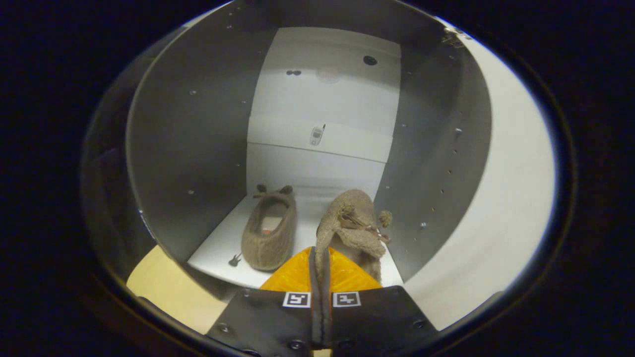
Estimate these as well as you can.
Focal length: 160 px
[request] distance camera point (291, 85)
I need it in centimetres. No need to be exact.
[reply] 30
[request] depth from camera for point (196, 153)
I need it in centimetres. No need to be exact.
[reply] 18
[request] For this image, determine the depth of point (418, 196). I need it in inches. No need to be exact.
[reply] 8
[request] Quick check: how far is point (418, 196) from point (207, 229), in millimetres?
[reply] 350
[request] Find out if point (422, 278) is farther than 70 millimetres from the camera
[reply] yes
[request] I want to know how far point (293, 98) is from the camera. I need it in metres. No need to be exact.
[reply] 0.31
